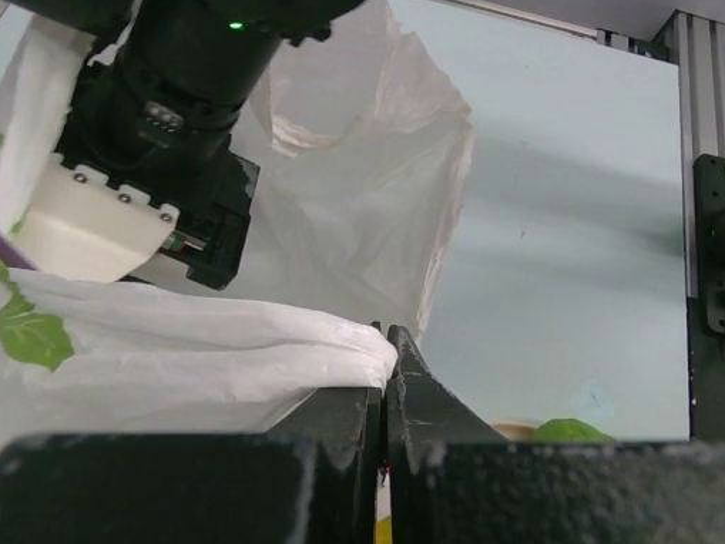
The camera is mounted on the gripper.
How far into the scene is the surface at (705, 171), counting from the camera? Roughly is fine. approximately 55 cm
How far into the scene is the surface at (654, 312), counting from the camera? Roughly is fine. approximately 50 cm
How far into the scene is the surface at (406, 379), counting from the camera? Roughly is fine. approximately 11 cm
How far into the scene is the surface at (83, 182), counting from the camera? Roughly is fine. approximately 25 cm
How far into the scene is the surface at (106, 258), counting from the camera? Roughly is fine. approximately 24 cm
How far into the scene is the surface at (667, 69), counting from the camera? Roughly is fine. approximately 62 cm
